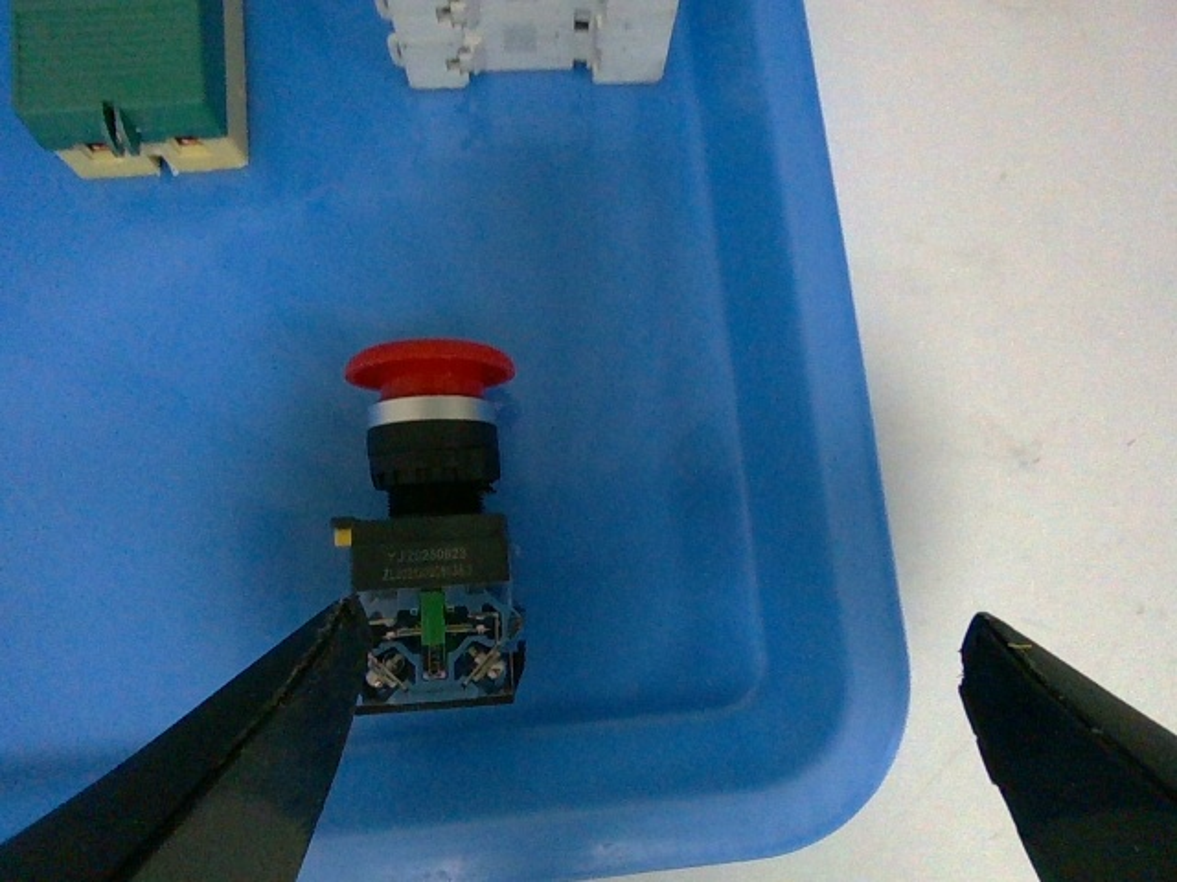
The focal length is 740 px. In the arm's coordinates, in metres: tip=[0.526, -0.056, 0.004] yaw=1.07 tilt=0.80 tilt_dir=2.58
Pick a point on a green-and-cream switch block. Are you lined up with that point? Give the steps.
Green-and-cream switch block: pixel (129, 83)
Going straight down, the gripper lands at: (595, 627)
Gap right in the image ~ -0.115 m
Gap up in the image ~ 0.121 m
Image right, in the arm's axes = (cos(yaw), sin(yaw)) = (cos(1.07), sin(1.07)) = (0.480, 0.877)
Image up, in the arm's axes = (-sin(yaw), cos(yaw)) = (-0.877, 0.480)
Move = gap right * image right + gap up * image up = -0.115 * (0.480, 0.877) + 0.121 * (-0.877, 0.480) = (-0.161, -0.043) m
Goal = tip + move = (0.526, -0.056) + (-0.161, -0.043) = (0.365, -0.099) m
Length of the move = sqrt((-0.161)**2 + (-0.043)**2) = 0.167 m
Lined up (within 0.02 m)? 0.167 >= 0.02, so no
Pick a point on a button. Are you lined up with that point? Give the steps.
Button: pixel (433, 524)
Going straight down, the gripper lands at: (595, 627)
Gap right in the image ~ -0.036 m
Gap up in the image ~ 0.019 m
Image right, in the arm's axes = (cos(yaw), sin(yaw)) = (cos(1.07), sin(1.07)) = (0.480, 0.877)
Image up, in the arm's axes = (-sin(yaw), cos(yaw)) = (-0.877, 0.480)
Move = gap right * image right + gap up * image up = -0.036 * (0.480, 0.877) + 0.019 * (-0.877, 0.480) = (-0.034, -0.022) m
Goal = tip + move = (0.526, -0.056) + (-0.034, -0.022) = (0.492, -0.078) m
Length of the move = sqrt((-0.034)**2 + (-0.022)**2) = 0.040 m
Lined up (within 0.02 m)? 0.040 >= 0.02, so no
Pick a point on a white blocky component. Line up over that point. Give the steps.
White blocky component: pixel (525, 37)
Going straight down, the gripper lands at: (595, 627)
Gap right in the image ~ -0.023 m
Gap up in the image ~ 0.154 m
Image right, in the arm's axes = (cos(yaw), sin(yaw)) = (cos(1.07), sin(1.07)) = (0.480, 0.877)
Image up, in the arm's axes = (-sin(yaw), cos(yaw)) = (-0.877, 0.480)
Move = gap right * image right + gap up * image up = -0.023 * (0.480, 0.877) + 0.154 * (-0.877, 0.480) = (-0.146, 0.054) m
Goal = tip + move = (0.526, -0.056) + (-0.146, 0.054) = (0.380, -0.002) m
Length of the move = sqrt((-0.146)**2 + 0.054**2) = 0.156 m
Lined up before the move (within 0.02 m)? 0.156 >= 0.02, so no
